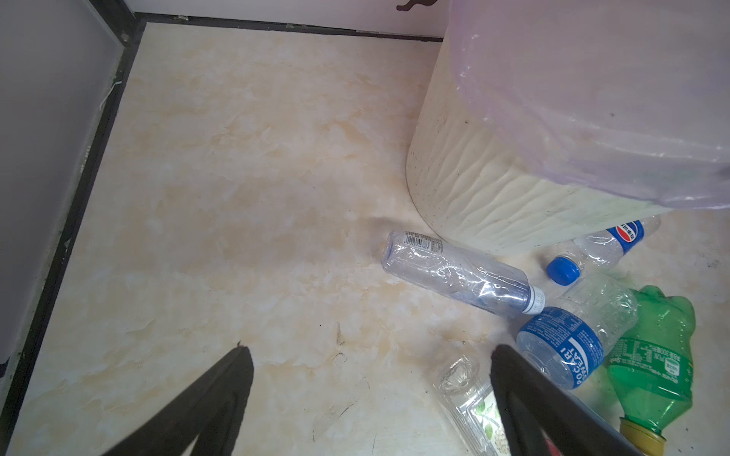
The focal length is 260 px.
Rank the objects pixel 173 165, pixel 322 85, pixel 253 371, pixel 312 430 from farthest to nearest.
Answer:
1. pixel 322 85
2. pixel 173 165
3. pixel 312 430
4. pixel 253 371

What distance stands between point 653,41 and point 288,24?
51.3 cm

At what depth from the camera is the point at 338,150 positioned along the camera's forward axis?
365 mm

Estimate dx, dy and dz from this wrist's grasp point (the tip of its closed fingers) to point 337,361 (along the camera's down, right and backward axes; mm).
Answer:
(94, -33, -180)

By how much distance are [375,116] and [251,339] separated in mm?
324

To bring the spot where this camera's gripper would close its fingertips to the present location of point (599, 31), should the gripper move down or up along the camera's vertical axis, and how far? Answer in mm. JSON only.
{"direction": "up", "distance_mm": 120}

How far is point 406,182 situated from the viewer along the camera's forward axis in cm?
36.1

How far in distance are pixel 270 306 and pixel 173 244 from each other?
133mm

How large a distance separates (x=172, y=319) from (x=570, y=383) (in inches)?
15.97

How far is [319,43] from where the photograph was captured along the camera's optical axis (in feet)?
1.431

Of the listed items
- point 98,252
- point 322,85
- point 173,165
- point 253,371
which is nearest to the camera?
point 253,371

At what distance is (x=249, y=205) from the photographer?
32.1 centimetres

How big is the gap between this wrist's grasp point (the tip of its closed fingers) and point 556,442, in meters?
0.056

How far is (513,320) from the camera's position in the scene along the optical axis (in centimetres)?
31.3

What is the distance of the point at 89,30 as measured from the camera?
0.378 metres

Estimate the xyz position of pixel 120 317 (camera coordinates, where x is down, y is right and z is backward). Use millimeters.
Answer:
(97, -257, -263)

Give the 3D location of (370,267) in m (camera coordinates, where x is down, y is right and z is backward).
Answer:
(0.057, 0.001, -0.313)

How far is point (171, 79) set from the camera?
373 millimetres

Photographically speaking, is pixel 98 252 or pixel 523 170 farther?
pixel 98 252

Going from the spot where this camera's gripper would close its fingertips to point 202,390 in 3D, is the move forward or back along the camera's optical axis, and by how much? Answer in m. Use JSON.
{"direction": "back", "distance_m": 0.024}

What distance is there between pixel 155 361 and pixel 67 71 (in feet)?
1.275

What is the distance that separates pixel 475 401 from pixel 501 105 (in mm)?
223

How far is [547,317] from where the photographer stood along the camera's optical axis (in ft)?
0.901

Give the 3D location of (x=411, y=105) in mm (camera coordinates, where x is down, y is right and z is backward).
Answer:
(-169, 68, -412)

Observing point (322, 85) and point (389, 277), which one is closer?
point (389, 277)

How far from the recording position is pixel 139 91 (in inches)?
14.14

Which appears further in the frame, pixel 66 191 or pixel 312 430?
pixel 66 191
